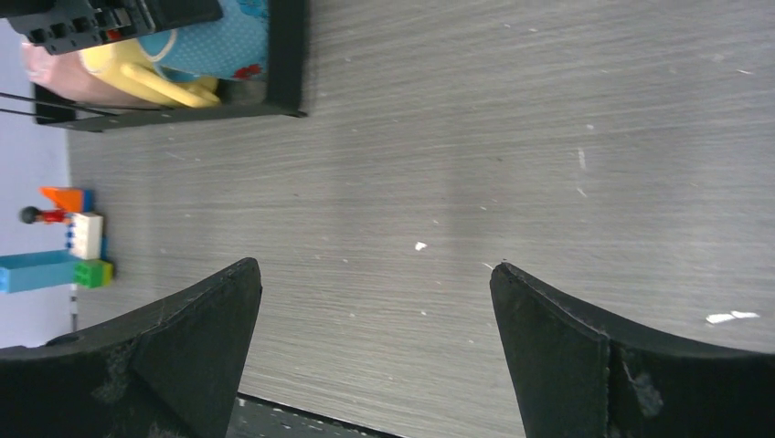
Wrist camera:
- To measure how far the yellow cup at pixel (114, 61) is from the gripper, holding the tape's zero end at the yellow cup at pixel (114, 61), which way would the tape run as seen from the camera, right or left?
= right
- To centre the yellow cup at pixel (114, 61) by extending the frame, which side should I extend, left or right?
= left
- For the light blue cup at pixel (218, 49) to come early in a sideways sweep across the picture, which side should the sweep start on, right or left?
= left
